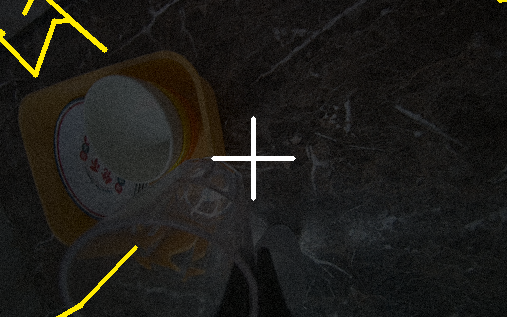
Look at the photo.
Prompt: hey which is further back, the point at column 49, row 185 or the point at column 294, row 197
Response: the point at column 49, row 185

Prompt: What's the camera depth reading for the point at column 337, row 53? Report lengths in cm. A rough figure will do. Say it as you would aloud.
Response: twenty-three centimetres

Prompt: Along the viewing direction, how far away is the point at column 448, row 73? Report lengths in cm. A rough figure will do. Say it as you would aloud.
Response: twenty centimetres

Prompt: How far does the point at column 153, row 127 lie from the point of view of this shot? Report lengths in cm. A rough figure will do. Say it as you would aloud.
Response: twenty-five centimetres

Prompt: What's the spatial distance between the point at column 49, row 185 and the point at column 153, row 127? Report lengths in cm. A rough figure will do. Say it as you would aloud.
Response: twenty-six centimetres

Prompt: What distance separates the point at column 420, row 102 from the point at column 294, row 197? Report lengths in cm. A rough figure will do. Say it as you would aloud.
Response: nineteen centimetres

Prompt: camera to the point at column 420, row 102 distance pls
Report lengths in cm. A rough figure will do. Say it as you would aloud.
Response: twenty-one centimetres

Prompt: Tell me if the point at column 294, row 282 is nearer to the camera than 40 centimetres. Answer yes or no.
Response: yes

